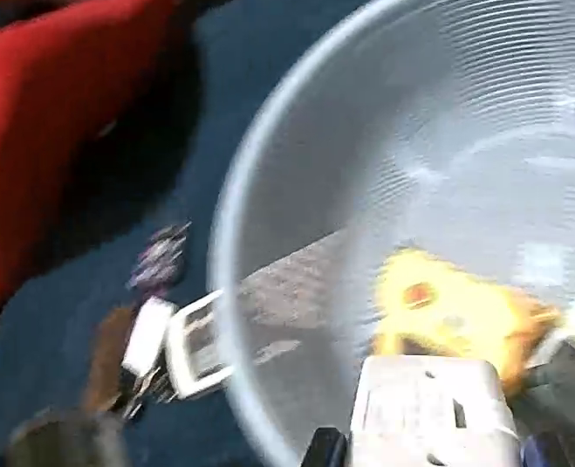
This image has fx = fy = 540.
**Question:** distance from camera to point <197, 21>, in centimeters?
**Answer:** approximately 57.0 cm

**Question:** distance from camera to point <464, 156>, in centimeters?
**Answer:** approximately 26.2 cm

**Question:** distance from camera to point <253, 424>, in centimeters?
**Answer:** approximately 19.3 cm

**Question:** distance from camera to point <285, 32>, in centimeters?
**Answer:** approximately 45.0 cm

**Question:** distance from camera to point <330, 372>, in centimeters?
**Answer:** approximately 23.4 cm

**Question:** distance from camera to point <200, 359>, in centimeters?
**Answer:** approximately 31.2 cm

